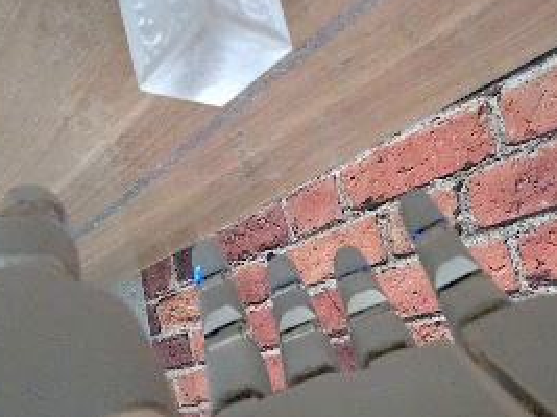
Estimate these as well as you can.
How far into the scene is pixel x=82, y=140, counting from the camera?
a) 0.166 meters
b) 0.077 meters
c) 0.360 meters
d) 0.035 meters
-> c)
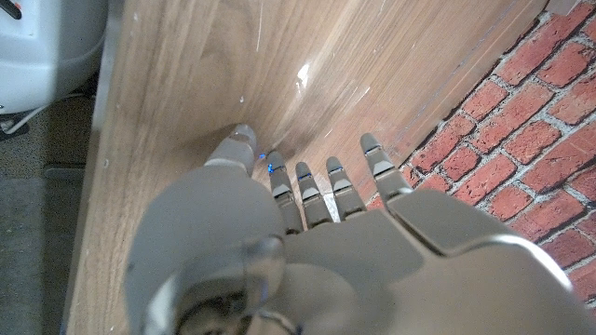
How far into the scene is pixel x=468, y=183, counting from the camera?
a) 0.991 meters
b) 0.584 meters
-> b)
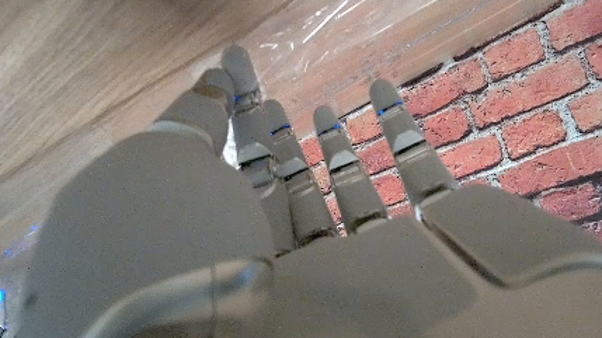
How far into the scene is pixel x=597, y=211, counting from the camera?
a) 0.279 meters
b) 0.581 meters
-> b)
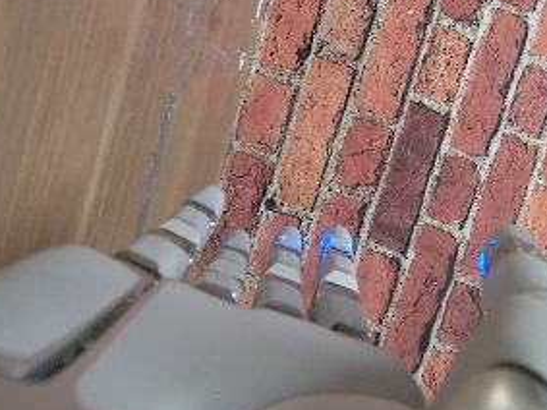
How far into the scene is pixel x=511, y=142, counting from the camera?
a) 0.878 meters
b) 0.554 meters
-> b)
